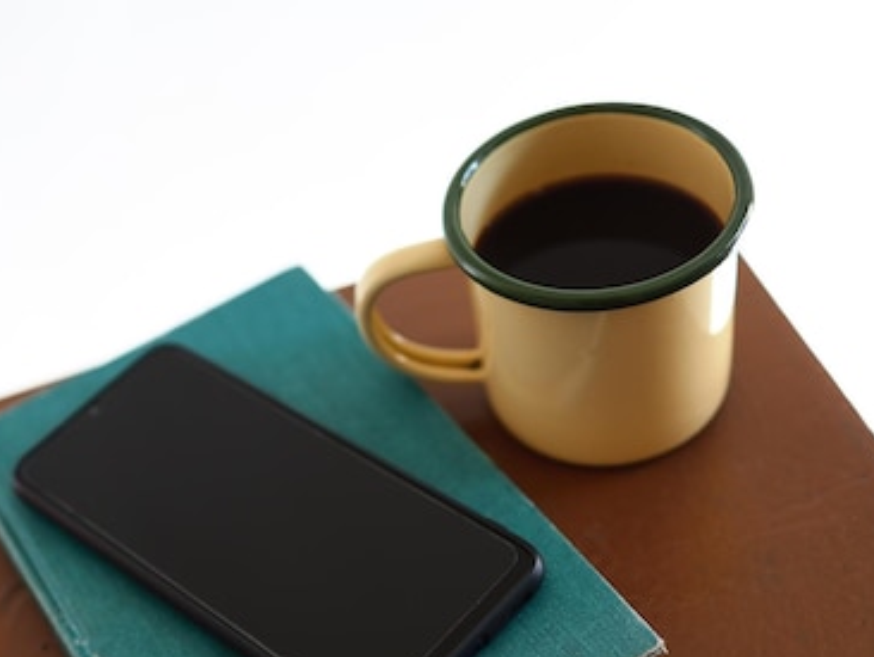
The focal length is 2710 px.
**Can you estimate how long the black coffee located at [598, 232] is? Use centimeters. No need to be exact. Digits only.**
7

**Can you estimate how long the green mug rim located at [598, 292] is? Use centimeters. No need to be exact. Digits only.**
8

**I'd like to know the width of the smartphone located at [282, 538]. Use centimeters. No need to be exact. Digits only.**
7

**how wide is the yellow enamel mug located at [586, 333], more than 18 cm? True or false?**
false

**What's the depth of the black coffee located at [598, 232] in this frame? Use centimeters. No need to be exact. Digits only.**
80

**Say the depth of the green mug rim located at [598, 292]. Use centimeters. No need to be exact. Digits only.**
74

